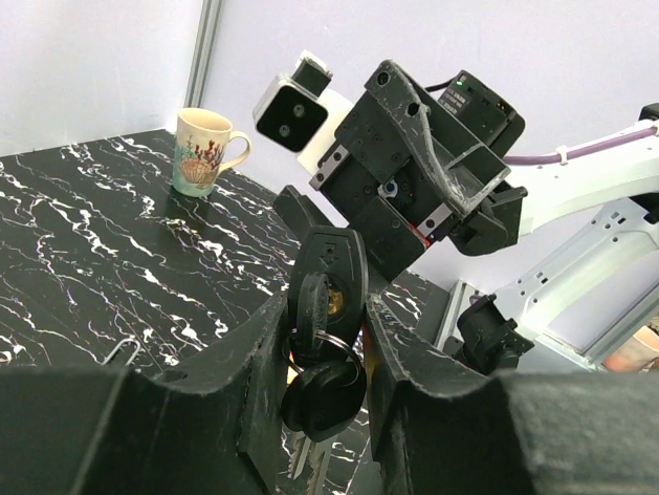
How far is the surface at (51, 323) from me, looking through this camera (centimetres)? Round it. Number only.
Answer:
45
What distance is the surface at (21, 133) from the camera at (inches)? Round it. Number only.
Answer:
26
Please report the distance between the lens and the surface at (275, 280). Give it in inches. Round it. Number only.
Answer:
26
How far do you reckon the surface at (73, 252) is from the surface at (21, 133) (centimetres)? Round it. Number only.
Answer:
27
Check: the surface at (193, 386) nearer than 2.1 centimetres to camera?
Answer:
no
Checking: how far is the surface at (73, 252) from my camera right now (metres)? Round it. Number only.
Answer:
0.54
